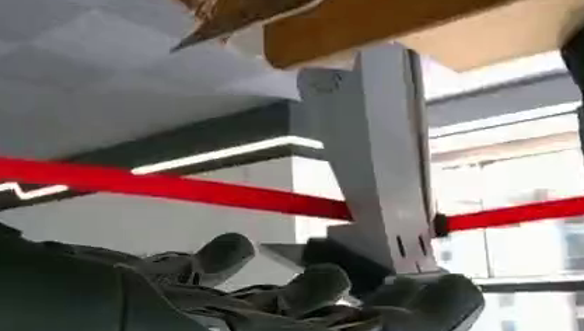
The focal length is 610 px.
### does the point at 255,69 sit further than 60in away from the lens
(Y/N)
Y.

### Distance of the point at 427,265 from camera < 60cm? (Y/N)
N.

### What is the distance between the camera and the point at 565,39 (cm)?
60.0

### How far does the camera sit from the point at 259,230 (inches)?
137.0

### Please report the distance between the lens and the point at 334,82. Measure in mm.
1427

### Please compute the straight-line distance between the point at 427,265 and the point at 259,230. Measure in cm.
213.4

